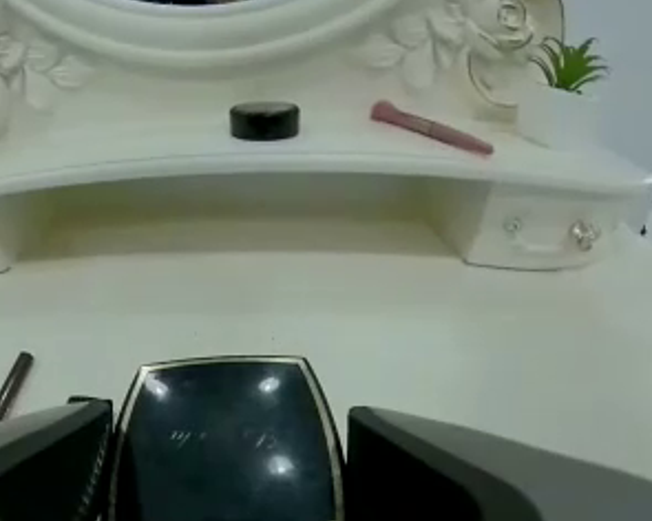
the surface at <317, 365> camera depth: 17.9 centimeters
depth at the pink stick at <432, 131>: 23.4 centimeters
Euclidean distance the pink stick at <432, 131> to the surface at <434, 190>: 7.5 centimeters
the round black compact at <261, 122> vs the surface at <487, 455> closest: the surface at <487, 455>
